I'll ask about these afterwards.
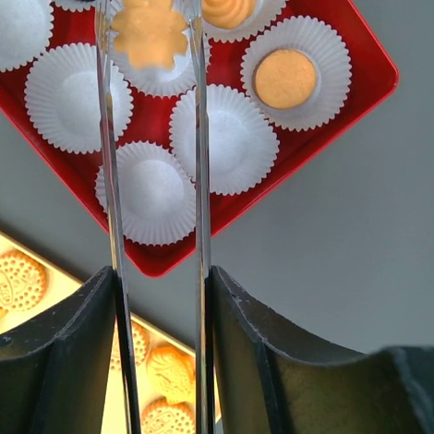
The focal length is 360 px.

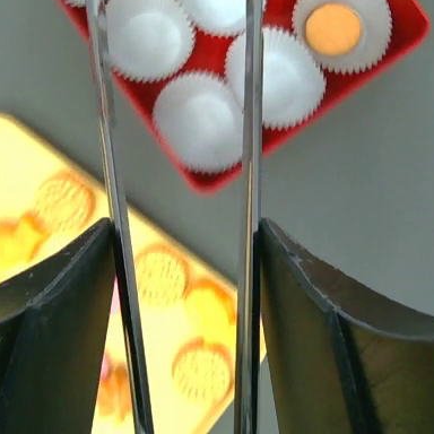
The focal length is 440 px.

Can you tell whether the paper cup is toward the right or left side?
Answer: left
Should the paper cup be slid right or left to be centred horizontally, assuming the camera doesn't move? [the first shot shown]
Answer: left
